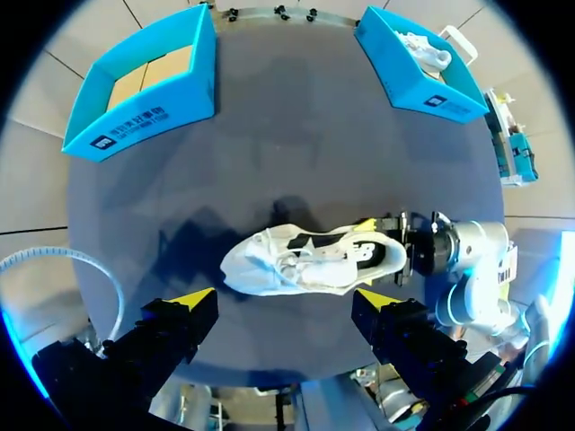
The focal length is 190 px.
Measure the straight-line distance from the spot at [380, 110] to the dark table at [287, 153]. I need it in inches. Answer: 9.9
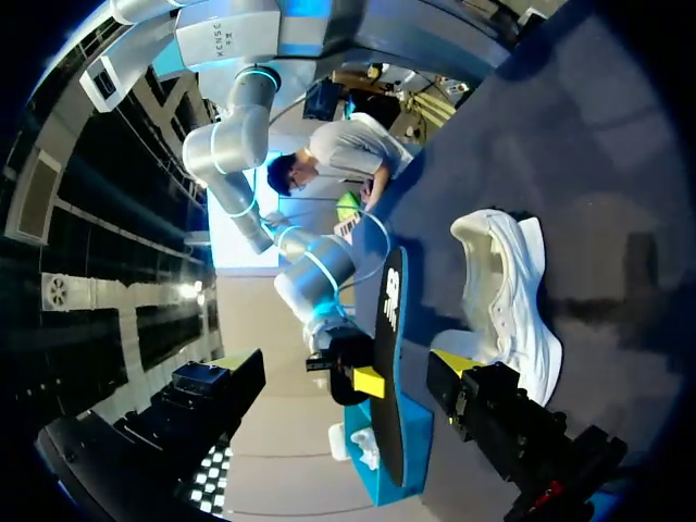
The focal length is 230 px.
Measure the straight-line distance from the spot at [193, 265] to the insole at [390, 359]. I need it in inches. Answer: 272.1
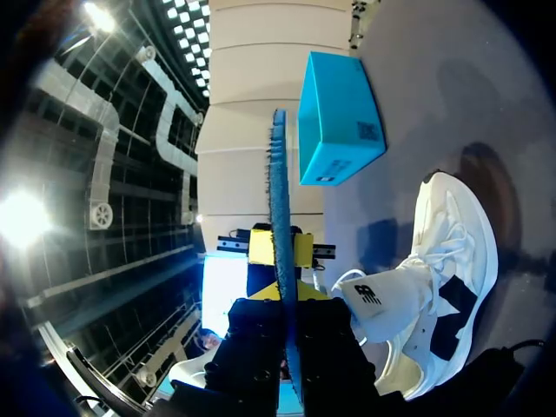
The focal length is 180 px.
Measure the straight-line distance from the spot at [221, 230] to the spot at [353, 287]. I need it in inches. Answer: 77.3
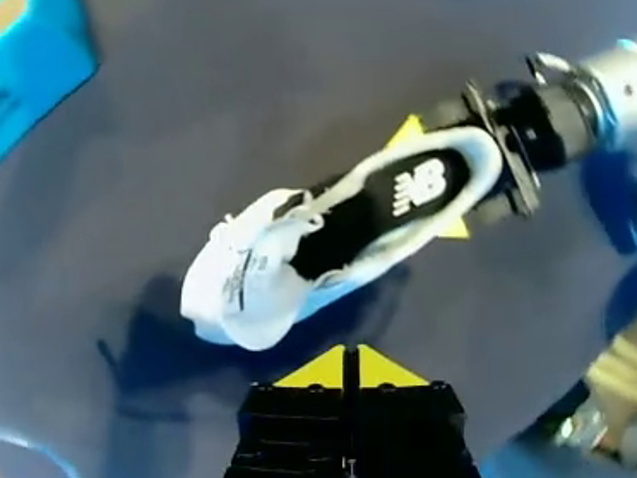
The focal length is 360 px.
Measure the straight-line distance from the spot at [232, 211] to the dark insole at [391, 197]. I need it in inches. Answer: 5.9
